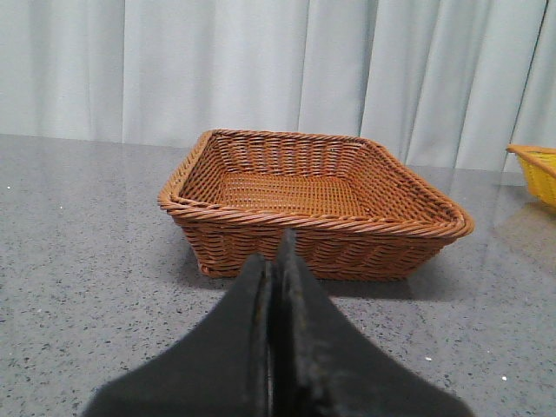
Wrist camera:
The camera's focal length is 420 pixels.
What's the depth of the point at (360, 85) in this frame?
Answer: 760 mm
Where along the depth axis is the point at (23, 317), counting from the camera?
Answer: 275 mm
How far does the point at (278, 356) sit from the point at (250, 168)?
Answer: 517 mm
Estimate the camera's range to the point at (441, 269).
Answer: 389 mm
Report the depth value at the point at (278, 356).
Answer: 94 mm
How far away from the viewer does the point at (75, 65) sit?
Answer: 733 mm
